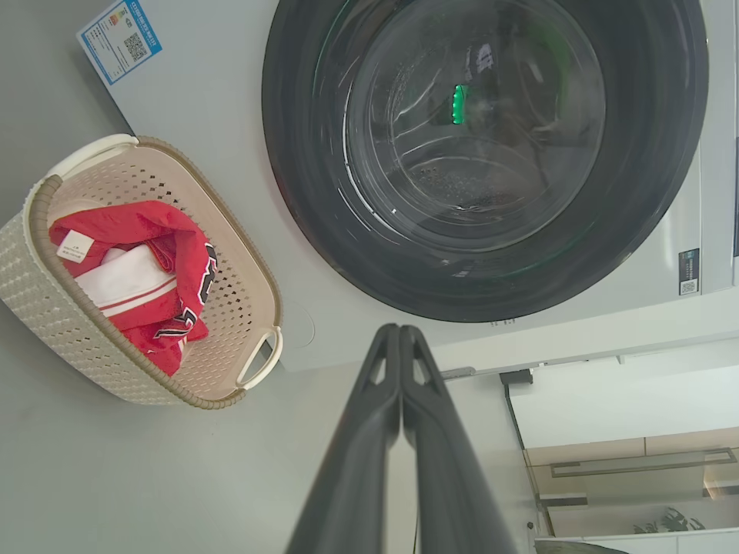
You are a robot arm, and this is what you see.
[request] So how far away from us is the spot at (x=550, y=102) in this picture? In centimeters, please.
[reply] It's 44.1 cm away.
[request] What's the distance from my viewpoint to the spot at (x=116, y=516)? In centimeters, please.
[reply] 46.3 cm.
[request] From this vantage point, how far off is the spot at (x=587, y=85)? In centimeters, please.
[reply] Maybe 40.9 cm.
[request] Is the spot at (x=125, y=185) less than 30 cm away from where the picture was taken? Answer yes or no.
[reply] No
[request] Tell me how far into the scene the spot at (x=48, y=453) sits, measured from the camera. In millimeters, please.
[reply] About 409 mm.
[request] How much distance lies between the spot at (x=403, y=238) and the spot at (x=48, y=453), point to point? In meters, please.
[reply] Straight line: 0.481 m.
